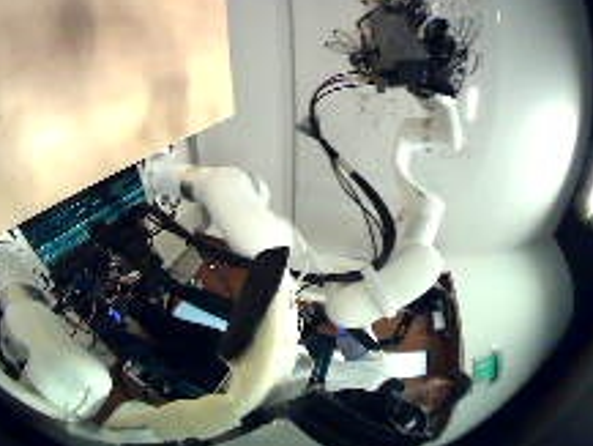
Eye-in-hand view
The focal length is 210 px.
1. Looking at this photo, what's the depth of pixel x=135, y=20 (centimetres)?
19.2 centimetres
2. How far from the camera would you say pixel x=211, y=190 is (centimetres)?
37.3 centimetres
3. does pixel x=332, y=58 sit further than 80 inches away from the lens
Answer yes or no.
No
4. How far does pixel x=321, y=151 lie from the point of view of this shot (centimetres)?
120.9 centimetres
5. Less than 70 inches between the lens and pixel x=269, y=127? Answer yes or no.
Yes
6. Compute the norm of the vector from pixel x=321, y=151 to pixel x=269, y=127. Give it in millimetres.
355 millimetres
